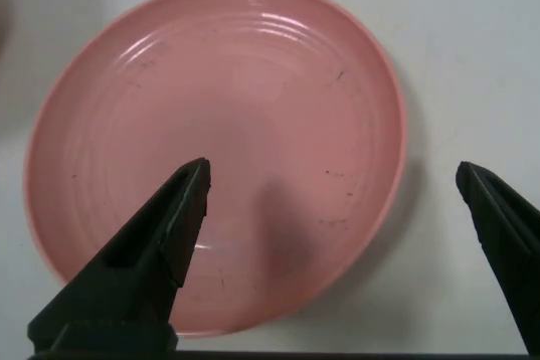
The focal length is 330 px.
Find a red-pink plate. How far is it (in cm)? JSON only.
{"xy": [246, 82], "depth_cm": 20.2}
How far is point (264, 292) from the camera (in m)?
0.155
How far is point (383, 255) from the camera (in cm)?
16.2
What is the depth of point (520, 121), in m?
0.186
